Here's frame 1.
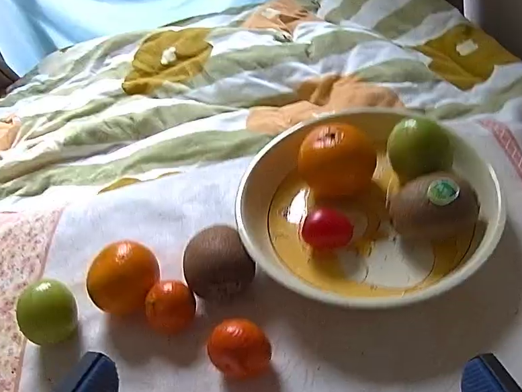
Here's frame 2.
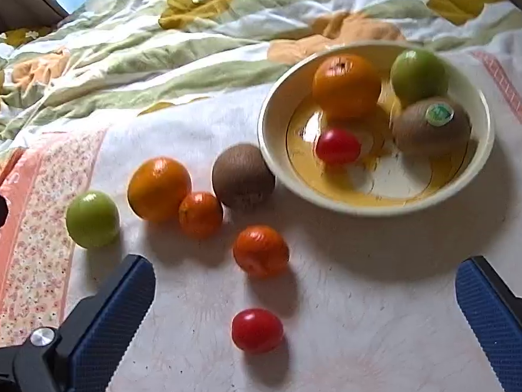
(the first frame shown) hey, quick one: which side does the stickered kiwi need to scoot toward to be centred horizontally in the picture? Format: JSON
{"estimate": "left"}
